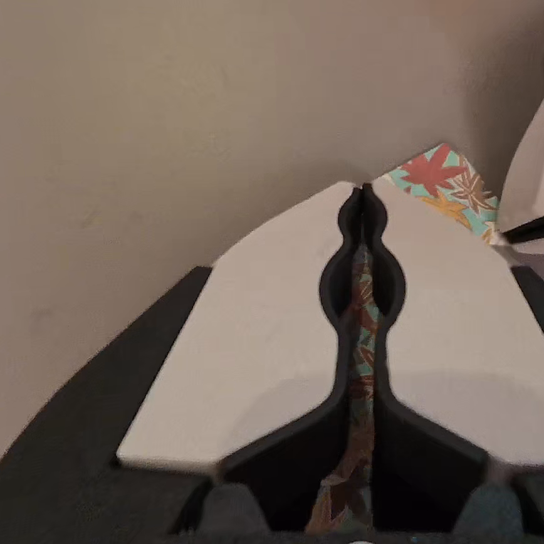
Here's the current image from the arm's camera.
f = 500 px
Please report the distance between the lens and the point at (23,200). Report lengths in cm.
14.7 cm
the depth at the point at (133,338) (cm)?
8.7 cm
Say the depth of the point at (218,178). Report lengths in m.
0.145 m
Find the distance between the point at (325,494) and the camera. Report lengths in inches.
5.7 in
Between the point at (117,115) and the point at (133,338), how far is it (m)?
0.082 m
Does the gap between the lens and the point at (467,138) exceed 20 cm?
No
